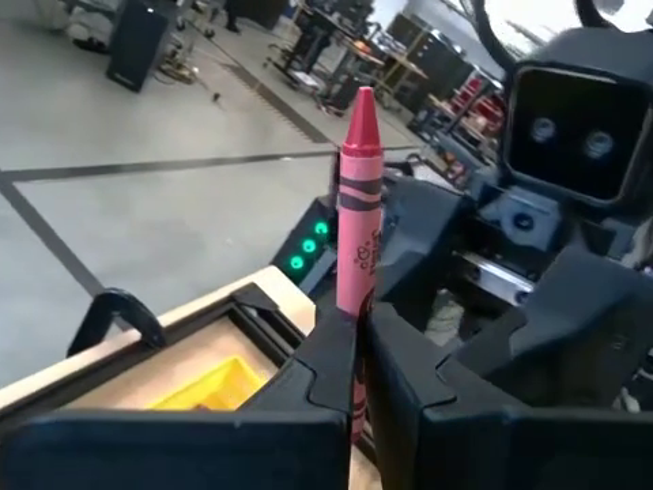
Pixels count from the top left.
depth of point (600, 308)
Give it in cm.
12.0 cm
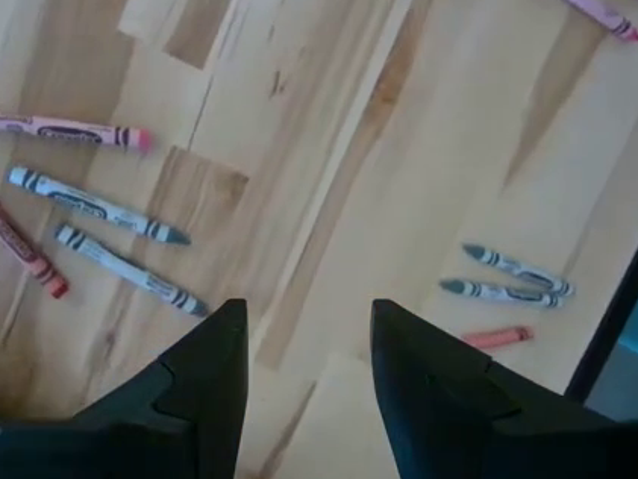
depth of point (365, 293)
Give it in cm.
29.8 cm
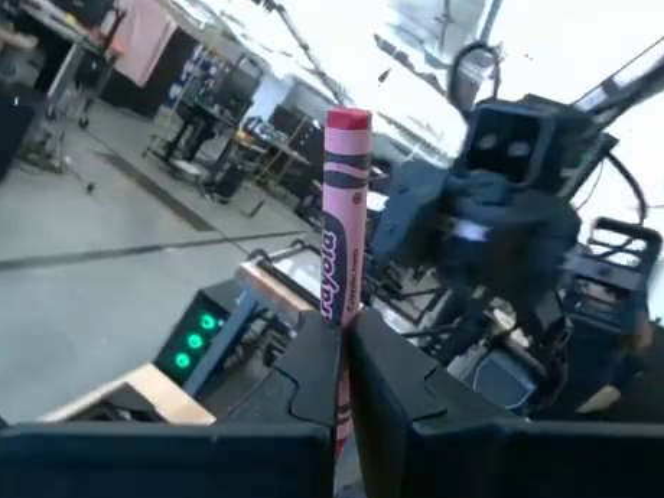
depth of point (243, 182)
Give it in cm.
553.8 cm
